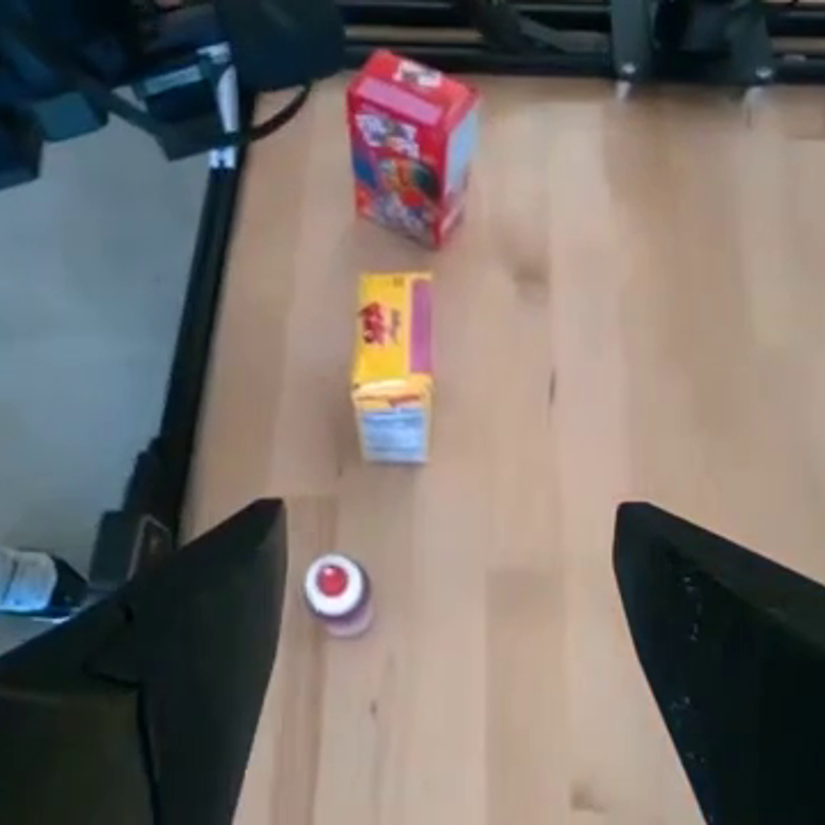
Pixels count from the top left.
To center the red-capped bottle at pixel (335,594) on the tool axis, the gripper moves 3.6 cm to the left and 15.3 cm down.
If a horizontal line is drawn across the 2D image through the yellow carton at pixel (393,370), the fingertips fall below it.
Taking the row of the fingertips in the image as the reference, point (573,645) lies below it.
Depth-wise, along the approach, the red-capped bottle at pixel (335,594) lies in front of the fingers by 20.6 cm.
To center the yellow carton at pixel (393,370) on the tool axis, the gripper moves 0.9 cm to the left and 5.9 cm down.
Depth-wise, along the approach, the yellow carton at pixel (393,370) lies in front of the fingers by 26.2 cm.
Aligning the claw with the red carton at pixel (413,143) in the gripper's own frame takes 0.4 cm to the right and 4.7 cm up.
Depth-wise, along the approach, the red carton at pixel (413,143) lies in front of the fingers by 39.6 cm.
